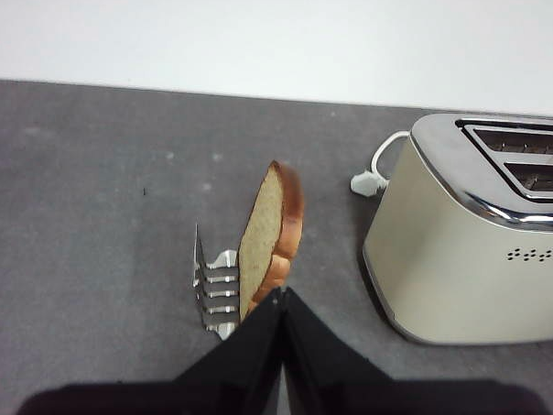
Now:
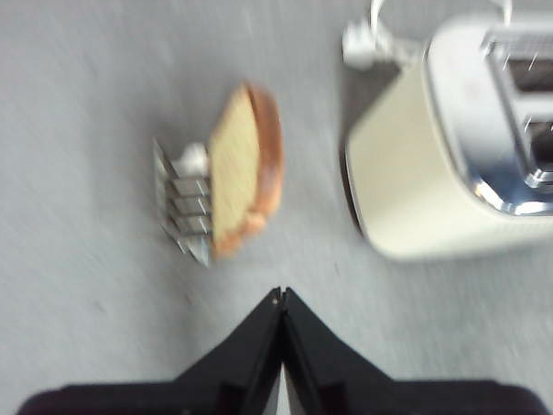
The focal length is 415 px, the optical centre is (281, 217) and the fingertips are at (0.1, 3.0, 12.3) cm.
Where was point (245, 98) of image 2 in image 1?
[272, 171]
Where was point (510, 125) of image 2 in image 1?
[493, 166]
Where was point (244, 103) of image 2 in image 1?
[272, 174]
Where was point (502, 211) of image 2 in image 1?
[509, 224]
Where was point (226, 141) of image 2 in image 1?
[255, 215]
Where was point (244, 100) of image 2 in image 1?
[272, 172]
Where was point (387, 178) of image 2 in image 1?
[402, 243]
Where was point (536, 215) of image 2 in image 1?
[543, 224]
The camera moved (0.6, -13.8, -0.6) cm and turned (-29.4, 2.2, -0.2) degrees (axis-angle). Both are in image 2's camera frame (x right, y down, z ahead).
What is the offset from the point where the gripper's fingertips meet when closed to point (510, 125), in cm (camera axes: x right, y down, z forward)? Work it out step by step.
Same point in image 1: (493, 166)
Lens distortion: small
Without the rotation = (493, 166) rotated by (29.4, -2.2, 0.2) degrees = (519, -84)
Disparity in y = -84 − 125 = -209 px
Pixels from centre = -84 − 217 = -301 px
Depth = (focal length × move down − pixels from centre × move ahead) / disparity = (415 × (-13.8) − (-301) × (-0.6)) / (-209) = (-5727 − 180.6) / (-209) = -5907.6 / (-209) = 28.3 cm
Right of the camera = (x − centre x) × depth / focal length = (510 − 281) × 28.3 / 415 = 15.6 cm
Down from the camera = (y − centre y) × depth / focal length = (125 − 217) × 28.3 / 415 = -6.3 cm
From the fingertips = (right, down, depth) − fingertips = (15.6, -6.3, 28.3) − (0.1, 3.0, 12.3) = (15.5, -9.3, 16.0) cm
Between the fingers? no
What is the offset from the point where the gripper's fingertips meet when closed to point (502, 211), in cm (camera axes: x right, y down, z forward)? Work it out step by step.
Same point in image 1: (509, 224)
Lens distortion: small
Without the rotation = (509, 224) rotated by (29.4, -2.2, 0.2) degrees = (518, -4)
Disparity in y = -4 − 211 = -215 px
Pixels from centre = -4 − 217 = -221 px
Depth = (focal length × move down − pixels from centre × move ahead) / disparity = (415 × (-13.8) − (-221) × (-0.6)) / (-215) = (-5727 − 132.6) / (-215) = -5859.6 / (-215) = 27.3 cm
Right of the camera = (x − centre x) × depth / focal length = (502 − 281) × 27.3 / 415 = 14.5 cm
Down from the camera = (y − centre y) × depth / focal length = (211 − 217) × 27.3 / 415 = -0.4 cm
From the fingertips = (right, down, depth) − fingertips = (14.5, -0.4, 27.3) − (0.1, 3.0, 12.3) = (14.4, -3.4, 15.0) cm
Between the fingers? no
